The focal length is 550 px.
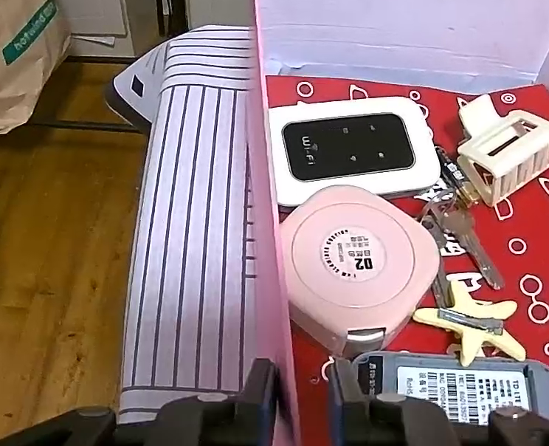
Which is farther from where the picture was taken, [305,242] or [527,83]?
[527,83]

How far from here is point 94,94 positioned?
1288 millimetres

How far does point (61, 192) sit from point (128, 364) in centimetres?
97.2

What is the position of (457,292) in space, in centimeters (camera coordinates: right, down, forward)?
(8.8, 3.3, 25.4)

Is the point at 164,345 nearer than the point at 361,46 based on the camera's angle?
Yes

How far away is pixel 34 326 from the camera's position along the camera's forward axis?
0.95 meters

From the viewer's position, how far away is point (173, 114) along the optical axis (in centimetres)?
34.0

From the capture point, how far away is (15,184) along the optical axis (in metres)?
1.15

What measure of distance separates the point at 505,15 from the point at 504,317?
188mm

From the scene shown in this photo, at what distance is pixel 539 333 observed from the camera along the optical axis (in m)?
0.25

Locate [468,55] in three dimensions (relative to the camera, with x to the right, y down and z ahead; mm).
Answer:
(124, -110, 330)

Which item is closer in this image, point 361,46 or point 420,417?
point 420,417

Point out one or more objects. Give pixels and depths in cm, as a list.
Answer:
- circular label [358,265]: 24.6 cm
- cream star-shaped clip [477,320]: 24.1 cm
- printed white label [469,387]: 22.4 cm

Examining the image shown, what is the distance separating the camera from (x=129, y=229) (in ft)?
3.54

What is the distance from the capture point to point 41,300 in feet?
3.23

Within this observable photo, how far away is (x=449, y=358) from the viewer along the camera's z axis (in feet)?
0.77

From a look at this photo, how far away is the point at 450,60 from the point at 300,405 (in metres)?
0.23

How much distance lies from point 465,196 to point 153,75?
0.26m
